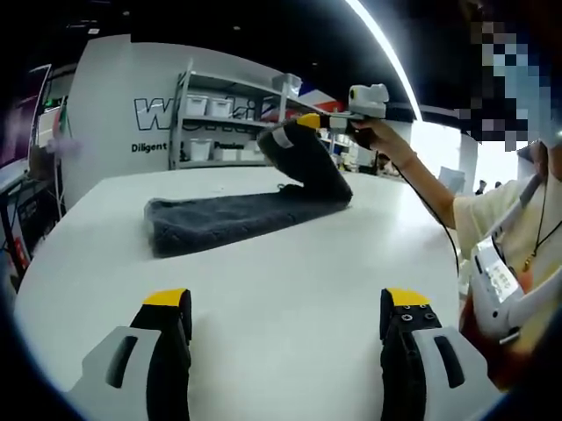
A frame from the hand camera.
Taking 0.1m as the threshold, is point <378, 93> beyond it from the camera? (Y/N)
Answer:
Y
Between point <361, 290> and point <131, 203>, what's closest to the camera?
Answer:
point <361, 290>
Distance of point <172, 160> from the lens? (Unit: m) Roughly is fine. Number only.
Answer:
2.1
If I'm looking through this camera, how far away is point <153, 135>? (Unit: m) Roughly is fine. Number only.
Answer:
1.9
Work out how far point <227, 74> is from the camera's viewpoint. (Unit: m) Roughly is fine. Number only.
Answer:
2.3
how far away is point <227, 74> from point <378, 93>
(Unit: m) Roughly is fine. Number only.
Answer:
3.0
Report the depth value at point <224, 158>. (Unit: m) Roughly is fine. Number only.
Answer:
2.3
